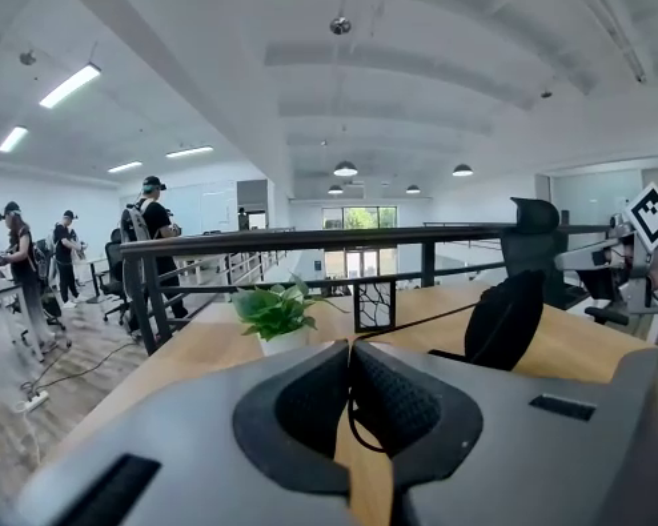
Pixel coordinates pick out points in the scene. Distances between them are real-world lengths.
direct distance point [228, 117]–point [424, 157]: 5.15 m
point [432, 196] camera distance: 5.86 m
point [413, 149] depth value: 4.58 m
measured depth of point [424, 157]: 4.89 m
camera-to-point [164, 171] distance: 4.07 m
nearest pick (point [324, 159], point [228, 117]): point [228, 117]
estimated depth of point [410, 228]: 0.88 m
